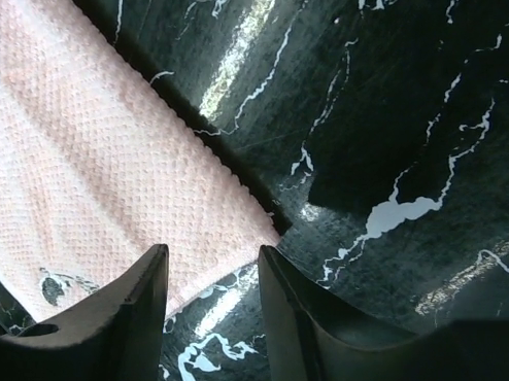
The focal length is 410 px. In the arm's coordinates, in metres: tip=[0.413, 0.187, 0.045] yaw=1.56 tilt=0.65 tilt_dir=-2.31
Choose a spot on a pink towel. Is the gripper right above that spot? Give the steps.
Pink towel: pixel (40, 141)
Spot straight below the gripper: (248, 218)
Error right in the image ≈ -0.126 m
Error up in the image ≈ 0.016 m
Image right, in the arm's axes = (cos(yaw), sin(yaw)) = (cos(1.56), sin(1.56)) = (0.011, 1.000)
Image up, in the arm's axes = (-sin(yaw), cos(yaw)) = (-1.000, 0.011)
Move = error right × image right + error up × image up = -0.126 × (0.011, 1.000) + 0.016 × (-1.000, 0.011) = (-0.017, -0.126) m
Target = tip + move = (0.413, 0.187) + (-0.017, -0.126) = (0.396, 0.061) m
Length of the move = √((-0.017)² + (-0.126)²) = 0.127 m
Lined up (within 0.02 m)? 0.127 ≥ 0.02, so no
